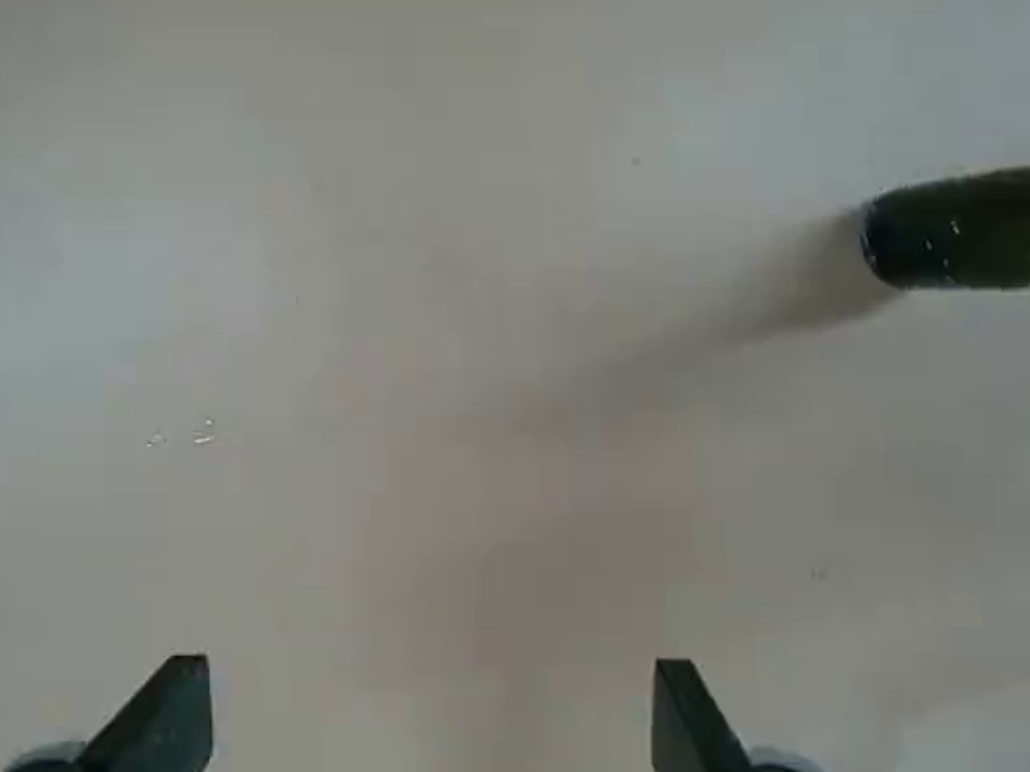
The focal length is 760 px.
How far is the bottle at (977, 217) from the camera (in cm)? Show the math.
Physical size ≈ 8.3 cm
Edges: (977, 175), (977, 288)
Size in the image = 288 - 175 = 113 px
Depth = focal length * physical size / size in the image = 760 * 8.3 / 113 = 55.8 cm
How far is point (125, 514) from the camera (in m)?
0.602
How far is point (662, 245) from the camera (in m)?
0.622
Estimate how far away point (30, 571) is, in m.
0.600
